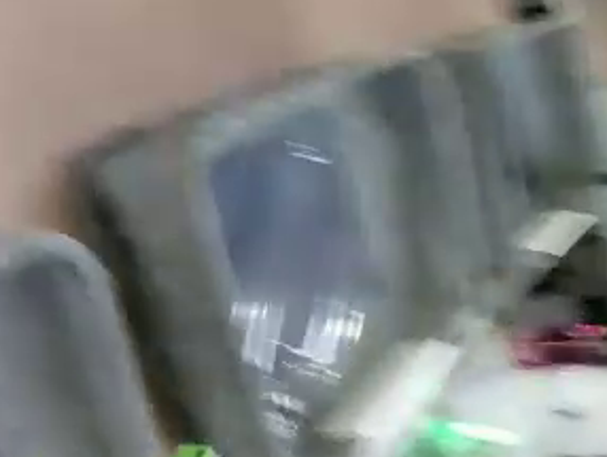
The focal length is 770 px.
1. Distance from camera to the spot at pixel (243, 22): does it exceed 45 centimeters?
yes
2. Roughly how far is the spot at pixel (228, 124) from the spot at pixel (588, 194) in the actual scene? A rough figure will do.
roughly 63 centimeters
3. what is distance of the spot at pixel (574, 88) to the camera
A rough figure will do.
roughly 89 centimeters
